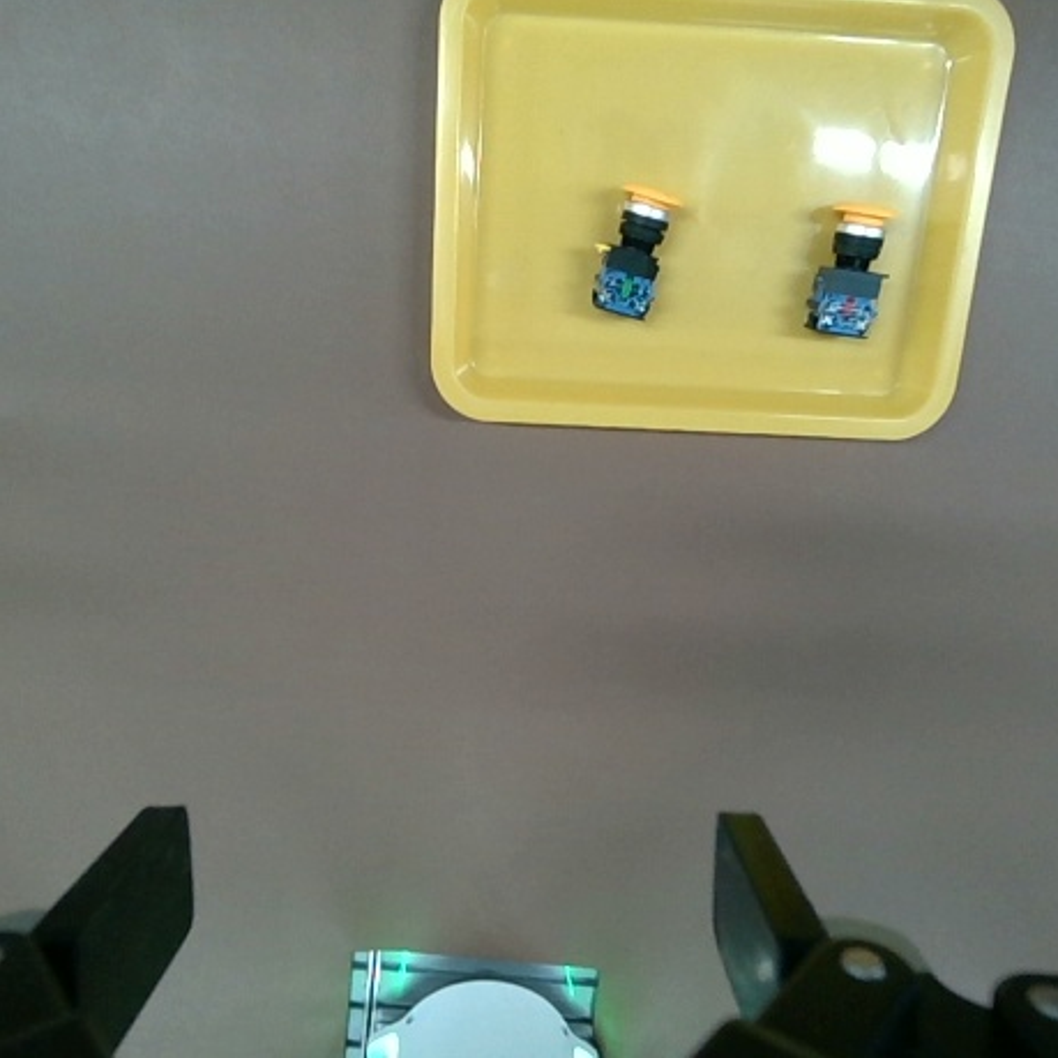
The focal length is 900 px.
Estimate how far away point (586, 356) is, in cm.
58.2
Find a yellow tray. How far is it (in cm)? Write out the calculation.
Location: (761, 95)
Edges: (437, 183), (982, 218)
Size in the image = √((982 − 437)² + (218 − 183)²) = 546 px
Actual size ≈ 33.3 cm
Depth = focal length × actual size ÷ size in the image = 900 × 33.3 ÷ 546 = 54.9 cm
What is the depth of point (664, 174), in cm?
55.3
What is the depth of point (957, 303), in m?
0.56
